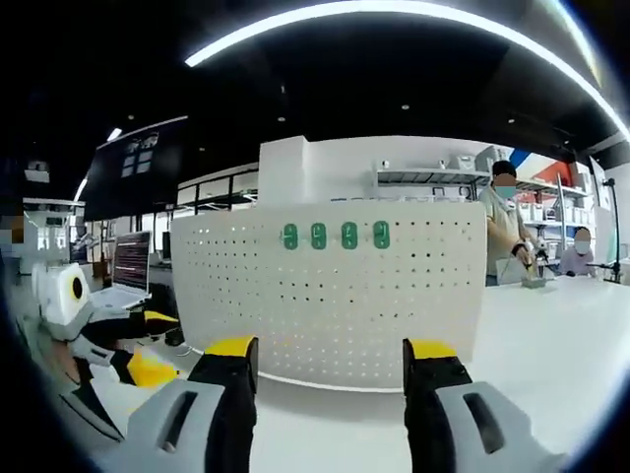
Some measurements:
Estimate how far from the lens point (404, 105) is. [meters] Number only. 2.05
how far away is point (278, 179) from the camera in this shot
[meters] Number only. 2.81
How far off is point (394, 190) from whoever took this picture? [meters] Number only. 2.67
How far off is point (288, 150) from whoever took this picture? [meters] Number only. 2.78
